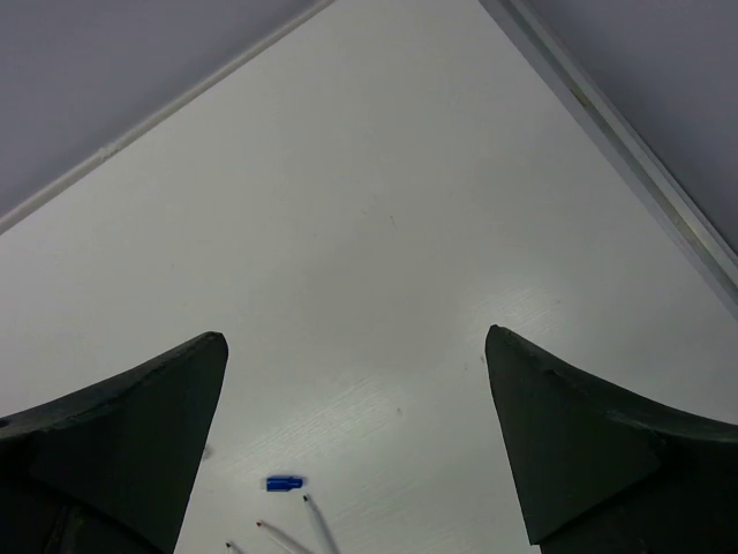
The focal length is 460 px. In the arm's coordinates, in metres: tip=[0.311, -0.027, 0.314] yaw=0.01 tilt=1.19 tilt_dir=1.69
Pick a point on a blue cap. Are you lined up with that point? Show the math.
Blue cap: at (278, 484)
Spot straight below the gripper: (459, 390)
Gap right in the image ~ -0.179 m
Gap up in the image ~ -0.082 m
Image right, in the arm's axes = (cos(yaw), sin(yaw)) = (cos(0.01), sin(0.01)) = (1.000, 0.010)
Image up, in the arm's axes = (-sin(yaw), cos(yaw)) = (-0.010, 1.000)
Move = gap right * image right + gap up * image up = -0.179 * (1.000, 0.010) + (-0.082) * (-0.010, 1.000) = (-0.178, -0.084) m
New position = tip + move = (0.311, -0.027) + (-0.178, -0.084) = (0.133, -0.111) m
Distance to move = sqrt((-0.178)**2 + (-0.084)**2) = 0.197 m
Lined up (within 0.02 m)? 0.197 >= 0.02, so no
